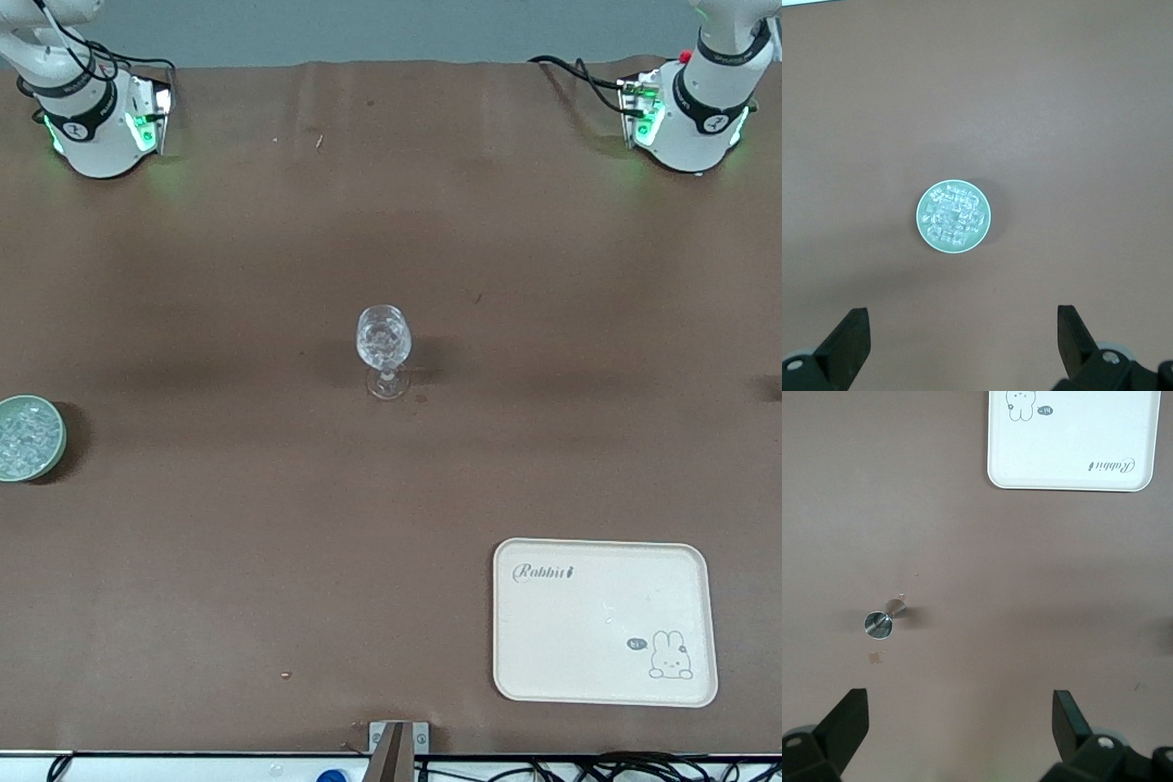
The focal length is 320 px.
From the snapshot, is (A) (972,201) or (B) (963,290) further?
(B) (963,290)

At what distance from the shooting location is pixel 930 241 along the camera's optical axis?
0.59 metres

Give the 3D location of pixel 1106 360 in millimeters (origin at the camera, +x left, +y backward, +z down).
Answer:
(-42, -101, 53)

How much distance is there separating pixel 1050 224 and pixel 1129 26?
42.7 centimetres

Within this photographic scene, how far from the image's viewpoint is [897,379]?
0.65 m

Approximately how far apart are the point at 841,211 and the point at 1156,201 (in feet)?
2.09

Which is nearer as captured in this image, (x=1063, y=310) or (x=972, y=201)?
(x=1063, y=310)

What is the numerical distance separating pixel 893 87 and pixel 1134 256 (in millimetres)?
592

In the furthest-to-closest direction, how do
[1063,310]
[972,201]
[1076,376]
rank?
[972,201]
[1063,310]
[1076,376]

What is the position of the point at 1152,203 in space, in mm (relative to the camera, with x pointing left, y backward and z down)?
(-362, -650, 16)

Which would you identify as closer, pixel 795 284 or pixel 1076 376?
pixel 1076 376

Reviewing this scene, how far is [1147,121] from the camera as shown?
637 millimetres

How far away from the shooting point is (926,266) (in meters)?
0.64

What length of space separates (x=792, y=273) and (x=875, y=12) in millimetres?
526

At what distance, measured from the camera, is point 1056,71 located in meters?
0.62

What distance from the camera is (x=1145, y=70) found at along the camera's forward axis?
630mm

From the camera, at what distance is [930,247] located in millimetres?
636

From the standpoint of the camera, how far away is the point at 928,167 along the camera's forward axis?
625 mm

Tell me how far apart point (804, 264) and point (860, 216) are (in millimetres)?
144

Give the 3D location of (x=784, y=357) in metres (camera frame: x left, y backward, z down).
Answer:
(0.383, -0.638, 0.323)

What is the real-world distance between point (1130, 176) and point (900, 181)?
0.46 m

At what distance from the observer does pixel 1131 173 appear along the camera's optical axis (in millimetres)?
643

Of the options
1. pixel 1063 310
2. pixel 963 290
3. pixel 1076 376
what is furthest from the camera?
pixel 963 290
